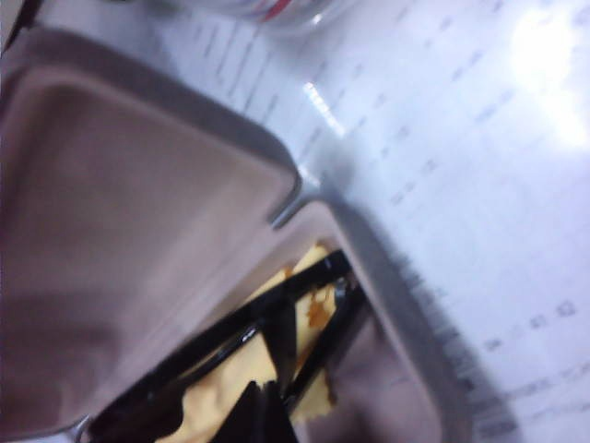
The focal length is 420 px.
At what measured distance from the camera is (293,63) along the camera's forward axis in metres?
0.118

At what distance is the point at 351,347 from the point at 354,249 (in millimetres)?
31

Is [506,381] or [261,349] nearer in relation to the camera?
[506,381]

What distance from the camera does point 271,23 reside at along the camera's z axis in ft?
0.361

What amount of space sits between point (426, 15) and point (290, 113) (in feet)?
0.148

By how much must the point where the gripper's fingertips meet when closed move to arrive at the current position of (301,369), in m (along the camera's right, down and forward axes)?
(0.009, 0.000, 0.009)

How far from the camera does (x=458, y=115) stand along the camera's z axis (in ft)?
0.282

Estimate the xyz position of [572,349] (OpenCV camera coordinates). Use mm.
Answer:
(49, 23, 76)

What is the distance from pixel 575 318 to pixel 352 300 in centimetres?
4.5

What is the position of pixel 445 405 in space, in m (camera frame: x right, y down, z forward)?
(0.029, 0.038, 0.085)

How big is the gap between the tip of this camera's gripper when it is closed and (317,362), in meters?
0.016

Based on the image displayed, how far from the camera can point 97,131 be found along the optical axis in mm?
78

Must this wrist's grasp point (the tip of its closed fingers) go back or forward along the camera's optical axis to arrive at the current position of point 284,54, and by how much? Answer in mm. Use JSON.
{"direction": "forward", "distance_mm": 24}

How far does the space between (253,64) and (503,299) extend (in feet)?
0.316

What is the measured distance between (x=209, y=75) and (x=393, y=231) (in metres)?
0.090

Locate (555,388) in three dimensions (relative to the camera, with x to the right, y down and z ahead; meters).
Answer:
(0.048, 0.031, 0.079)

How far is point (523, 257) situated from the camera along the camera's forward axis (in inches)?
3.16

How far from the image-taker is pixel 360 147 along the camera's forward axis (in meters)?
0.104

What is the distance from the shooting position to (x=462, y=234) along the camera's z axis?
0.088 meters

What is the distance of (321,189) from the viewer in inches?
4.53

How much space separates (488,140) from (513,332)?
0.125 ft

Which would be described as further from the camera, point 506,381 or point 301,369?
point 301,369

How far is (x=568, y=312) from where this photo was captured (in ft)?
0.249

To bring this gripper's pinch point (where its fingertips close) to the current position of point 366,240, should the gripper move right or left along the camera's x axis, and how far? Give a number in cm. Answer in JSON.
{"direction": "right", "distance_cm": 2.4}

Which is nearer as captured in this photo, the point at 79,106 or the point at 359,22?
the point at 79,106
